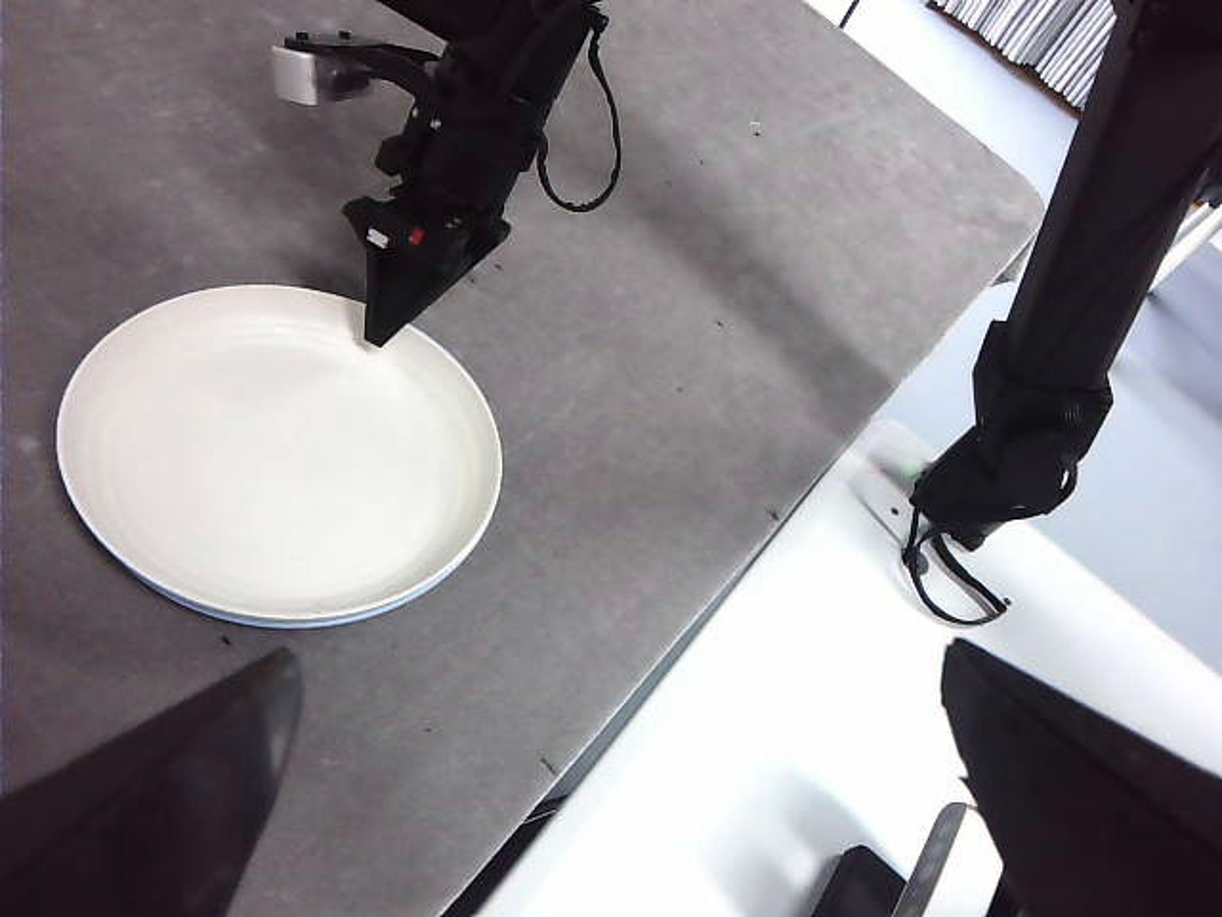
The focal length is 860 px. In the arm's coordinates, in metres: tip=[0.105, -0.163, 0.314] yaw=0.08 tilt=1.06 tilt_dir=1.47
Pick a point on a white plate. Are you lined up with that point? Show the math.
White plate: pixel (270, 447)
Spot straight below the gripper: below the image
Error right in the image ≈ -0.105 m
Error up in the image ≈ 0.236 m
Image right, in the arm's axes = (cos(yaw), sin(yaw)) = (cos(0.08), sin(0.08)) = (0.997, 0.080)
Image up, in the arm's axes = (-sin(yaw), cos(yaw)) = (-0.080, 0.997)
Move = error right * image right + error up * image up = -0.105 * (0.997, 0.080) + 0.236 * (-0.080, 0.997) = (-0.124, 0.227) m
Target = tip + move = (0.105, -0.163) + (-0.124, 0.227) = (-0.019, 0.064) m
Length of the move = sqrt((-0.124)^2 + 0.227^2) = 0.259 m
Lined up (within 0.02 m)? 0.259 >= 0.02, so no
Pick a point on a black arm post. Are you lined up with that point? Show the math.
Black arm post: pixel (1072, 289)
Spot straight below the gripper: below the image
Error right in the image ≈ 0.292 m
Error up in the image ≈ 0.315 m
Image right, in the arm's axes = (cos(yaw), sin(yaw)) = (cos(0.08), sin(0.08)) = (0.997, 0.080)
Image up, in the arm's axes = (-sin(yaw), cos(yaw)) = (-0.080, 0.997)
Move = error right * image right + error up * image up = 0.292 * (0.997, 0.080) + 0.315 * (-0.080, 0.997) = (0.266, 0.337) m
Target = tip + move = (0.105, -0.163) + (0.266, 0.337) = (0.371, 0.174) m
Length of the move = sqrt(0.266^2 + 0.337^2) = 0.429 m
Lined up (within 0.02 m)? 0.429 >= 0.02, so no
